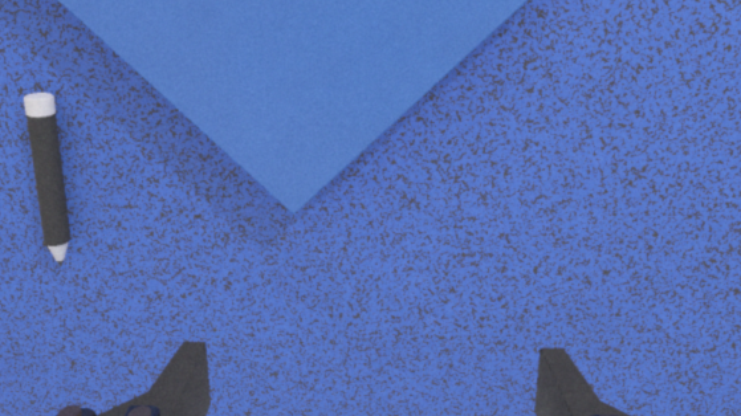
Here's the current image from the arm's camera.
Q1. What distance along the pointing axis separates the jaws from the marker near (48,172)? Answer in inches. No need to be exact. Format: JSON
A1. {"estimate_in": 7}

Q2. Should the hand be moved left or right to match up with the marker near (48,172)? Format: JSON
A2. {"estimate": "left"}

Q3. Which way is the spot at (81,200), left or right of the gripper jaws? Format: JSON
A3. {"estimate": "left"}

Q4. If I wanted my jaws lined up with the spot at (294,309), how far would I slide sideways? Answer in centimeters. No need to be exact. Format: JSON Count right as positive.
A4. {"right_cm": -5}

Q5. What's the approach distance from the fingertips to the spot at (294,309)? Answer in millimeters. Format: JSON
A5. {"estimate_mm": 193}

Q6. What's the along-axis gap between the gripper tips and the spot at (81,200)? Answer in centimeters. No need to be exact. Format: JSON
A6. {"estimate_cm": 19}

